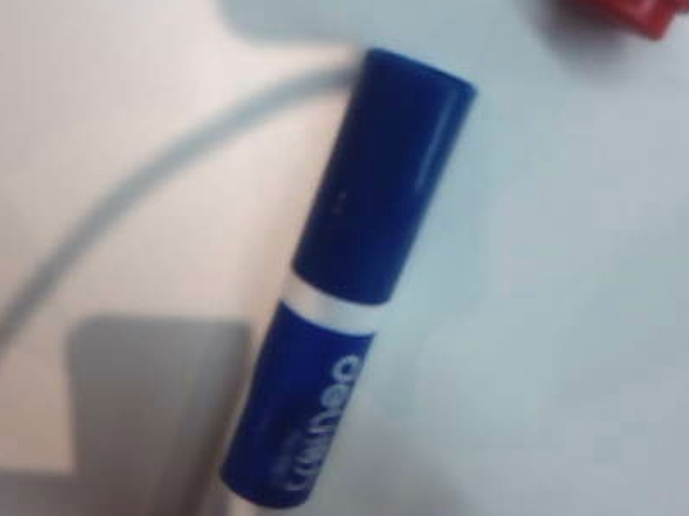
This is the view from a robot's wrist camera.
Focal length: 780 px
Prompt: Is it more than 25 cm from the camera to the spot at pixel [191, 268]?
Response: No

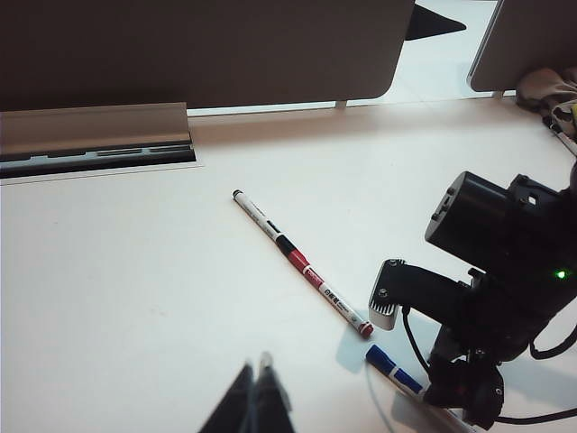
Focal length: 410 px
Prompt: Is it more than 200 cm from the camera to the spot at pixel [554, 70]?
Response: No

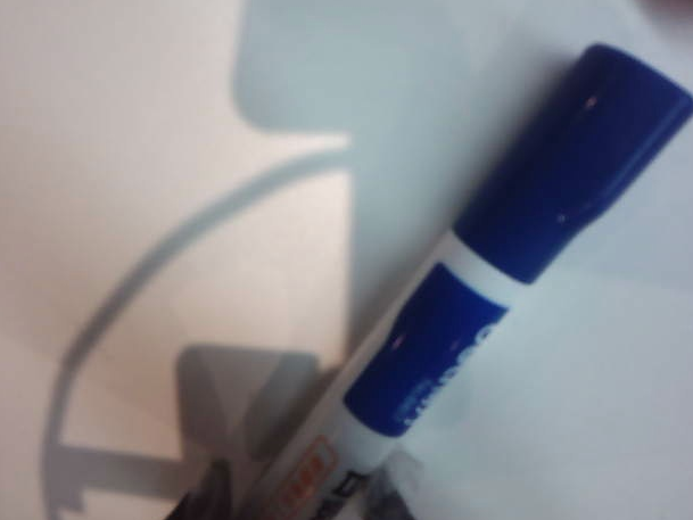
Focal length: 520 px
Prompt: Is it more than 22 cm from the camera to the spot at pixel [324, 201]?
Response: No

